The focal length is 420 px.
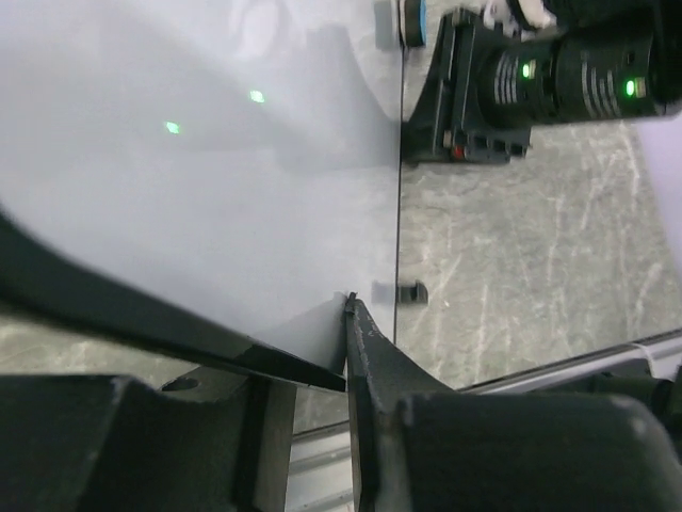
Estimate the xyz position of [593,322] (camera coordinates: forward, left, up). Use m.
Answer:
(0.465, -0.286, -0.072)

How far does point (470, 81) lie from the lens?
0.276m

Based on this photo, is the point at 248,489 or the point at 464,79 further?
the point at 464,79

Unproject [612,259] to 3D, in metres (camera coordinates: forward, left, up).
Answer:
(0.508, -0.335, -0.001)

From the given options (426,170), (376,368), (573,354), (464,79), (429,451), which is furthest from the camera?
(573,354)

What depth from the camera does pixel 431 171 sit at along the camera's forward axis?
1.299 ft

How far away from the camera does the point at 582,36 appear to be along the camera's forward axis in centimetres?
21.9

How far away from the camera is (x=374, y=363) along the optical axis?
0.089 m

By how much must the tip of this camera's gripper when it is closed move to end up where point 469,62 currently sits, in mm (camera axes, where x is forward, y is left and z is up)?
(124, -92, 147)

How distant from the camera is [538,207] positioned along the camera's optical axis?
461mm

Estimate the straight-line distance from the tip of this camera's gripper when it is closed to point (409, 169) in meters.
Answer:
0.263

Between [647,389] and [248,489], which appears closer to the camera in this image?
[248,489]

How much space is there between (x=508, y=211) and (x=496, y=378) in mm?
171

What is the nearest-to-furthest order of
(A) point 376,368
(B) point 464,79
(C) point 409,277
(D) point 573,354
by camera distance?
1. (A) point 376,368
2. (B) point 464,79
3. (C) point 409,277
4. (D) point 573,354

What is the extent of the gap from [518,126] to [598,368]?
12.04 inches

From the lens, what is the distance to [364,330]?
110mm

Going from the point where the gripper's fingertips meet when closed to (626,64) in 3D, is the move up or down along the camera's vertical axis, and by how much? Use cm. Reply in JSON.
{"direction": "up", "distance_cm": 11.4}

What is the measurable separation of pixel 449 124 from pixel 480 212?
0.145 metres

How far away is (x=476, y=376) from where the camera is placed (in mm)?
371

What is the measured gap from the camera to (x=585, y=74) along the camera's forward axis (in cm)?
21.9

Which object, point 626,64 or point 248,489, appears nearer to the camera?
point 248,489

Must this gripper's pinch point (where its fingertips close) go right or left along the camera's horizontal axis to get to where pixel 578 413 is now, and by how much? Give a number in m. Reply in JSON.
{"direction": "right", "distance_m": 0.026}

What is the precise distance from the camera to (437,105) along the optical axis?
29.6cm

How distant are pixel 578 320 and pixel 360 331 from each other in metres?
0.432

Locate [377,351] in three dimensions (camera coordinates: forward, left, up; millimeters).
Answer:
(95, -9, -21)

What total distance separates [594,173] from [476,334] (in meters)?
0.306
